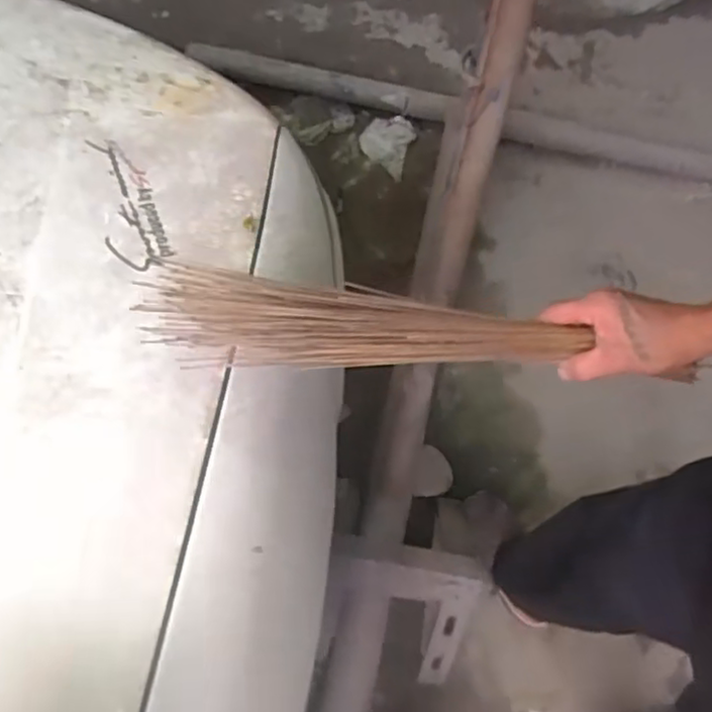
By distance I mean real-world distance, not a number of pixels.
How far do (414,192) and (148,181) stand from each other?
0.83 meters

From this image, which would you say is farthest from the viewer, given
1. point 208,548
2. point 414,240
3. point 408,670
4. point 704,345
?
point 414,240

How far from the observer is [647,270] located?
4.983ft

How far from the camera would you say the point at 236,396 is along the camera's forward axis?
2.157 ft

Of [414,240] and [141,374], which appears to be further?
[414,240]

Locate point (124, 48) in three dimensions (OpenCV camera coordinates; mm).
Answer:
(-284, -377, 877)

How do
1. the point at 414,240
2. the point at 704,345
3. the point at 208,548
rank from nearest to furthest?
the point at 704,345 < the point at 208,548 < the point at 414,240

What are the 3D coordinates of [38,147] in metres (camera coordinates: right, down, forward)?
(-0.346, -0.228, 0.782)

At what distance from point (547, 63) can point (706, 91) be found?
0.38 m

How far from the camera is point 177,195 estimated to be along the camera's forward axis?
0.78 meters

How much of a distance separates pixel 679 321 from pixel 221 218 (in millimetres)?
479

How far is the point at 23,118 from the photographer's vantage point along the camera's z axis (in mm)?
792

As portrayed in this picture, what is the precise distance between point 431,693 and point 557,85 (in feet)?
4.25

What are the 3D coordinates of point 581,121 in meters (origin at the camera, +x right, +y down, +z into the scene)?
(0.502, -0.521, 1.558)

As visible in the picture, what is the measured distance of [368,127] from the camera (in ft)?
5.10

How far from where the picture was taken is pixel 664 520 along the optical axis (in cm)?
66.8

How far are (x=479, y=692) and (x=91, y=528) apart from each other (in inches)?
35.33

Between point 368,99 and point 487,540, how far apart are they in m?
0.95

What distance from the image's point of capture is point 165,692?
1.911ft

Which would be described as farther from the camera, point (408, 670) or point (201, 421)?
point (408, 670)

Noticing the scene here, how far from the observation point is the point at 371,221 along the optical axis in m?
1.49

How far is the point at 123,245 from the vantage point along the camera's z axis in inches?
28.90

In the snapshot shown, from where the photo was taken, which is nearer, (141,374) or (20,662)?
(20,662)
